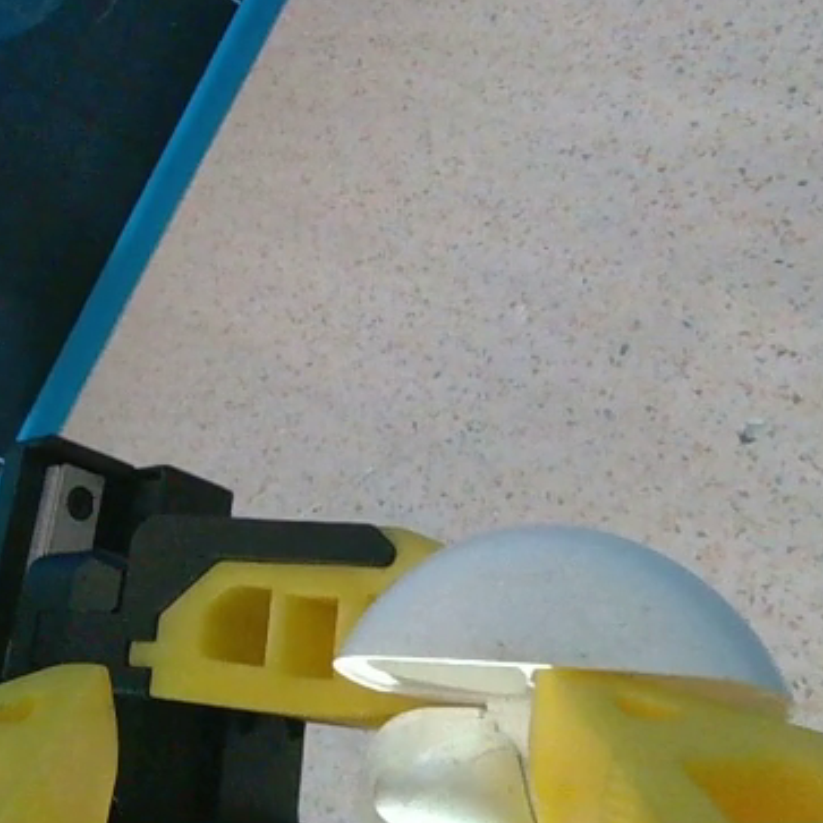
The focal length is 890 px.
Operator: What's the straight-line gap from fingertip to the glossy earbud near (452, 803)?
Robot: 2.0 centimetres
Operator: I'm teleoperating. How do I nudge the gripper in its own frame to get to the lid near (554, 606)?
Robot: right: 2.3 centimetres, up: 1.3 centimetres and forward: 0.0 centimetres
